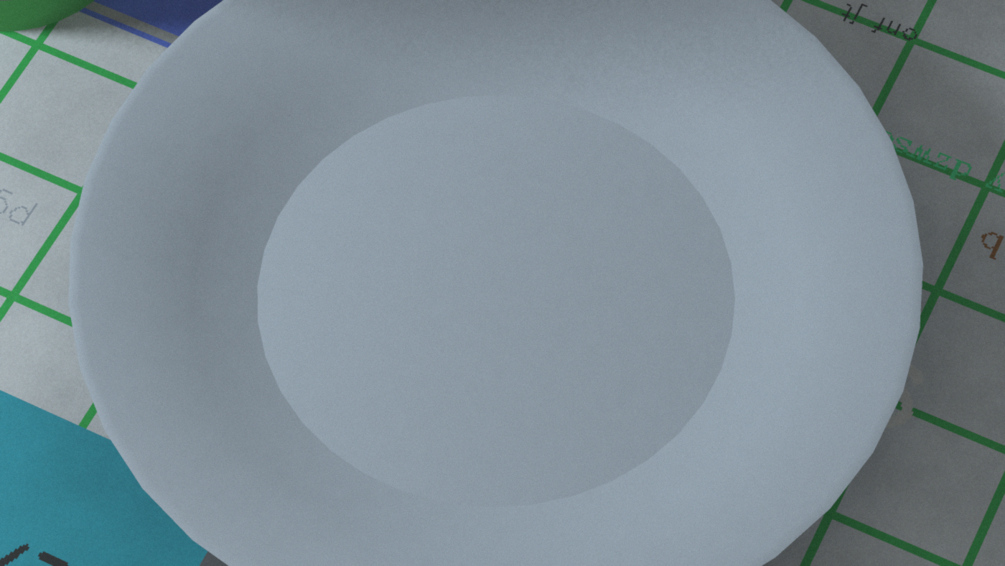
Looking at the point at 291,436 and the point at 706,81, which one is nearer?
the point at 291,436

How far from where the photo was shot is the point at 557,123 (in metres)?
0.793

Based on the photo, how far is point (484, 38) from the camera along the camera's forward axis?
2.630ft

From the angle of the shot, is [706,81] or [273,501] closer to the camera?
[273,501]

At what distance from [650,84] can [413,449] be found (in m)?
0.131

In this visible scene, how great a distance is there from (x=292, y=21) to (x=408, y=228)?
7.0 centimetres

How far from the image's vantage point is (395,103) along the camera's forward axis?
796mm

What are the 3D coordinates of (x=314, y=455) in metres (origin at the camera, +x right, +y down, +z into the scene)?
(-0.049, 0.045, 0.738)

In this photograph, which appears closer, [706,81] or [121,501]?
[121,501]

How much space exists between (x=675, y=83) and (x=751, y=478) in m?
0.128

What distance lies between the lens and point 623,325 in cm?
76.0

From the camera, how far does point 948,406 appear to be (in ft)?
2.465

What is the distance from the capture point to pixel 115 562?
2.389 feet

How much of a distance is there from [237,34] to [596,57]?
102mm

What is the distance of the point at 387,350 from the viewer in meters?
0.756

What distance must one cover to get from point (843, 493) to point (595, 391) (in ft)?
0.233

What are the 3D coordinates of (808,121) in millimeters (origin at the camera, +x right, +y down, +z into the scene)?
(85, -45, 776)

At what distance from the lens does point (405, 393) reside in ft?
2.458

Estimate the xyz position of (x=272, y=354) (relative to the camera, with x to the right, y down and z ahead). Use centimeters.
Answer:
(-6.2, 1.9, 75.5)

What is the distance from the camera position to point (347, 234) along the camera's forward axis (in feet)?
2.542

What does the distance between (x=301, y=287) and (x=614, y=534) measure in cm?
11.4
